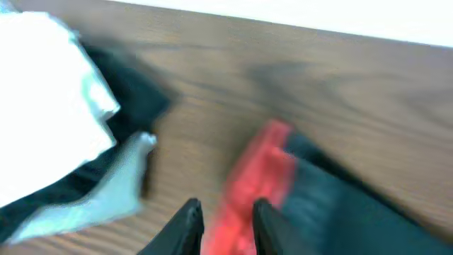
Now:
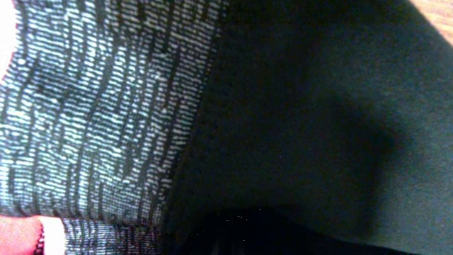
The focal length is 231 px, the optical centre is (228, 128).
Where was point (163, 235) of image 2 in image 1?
moved
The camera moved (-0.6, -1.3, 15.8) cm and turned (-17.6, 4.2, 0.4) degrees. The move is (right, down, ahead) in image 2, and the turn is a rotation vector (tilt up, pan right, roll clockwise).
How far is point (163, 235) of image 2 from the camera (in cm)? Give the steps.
Same point in image 1: it moved, so can't triangulate
Depth by eye ~ 7.9 cm
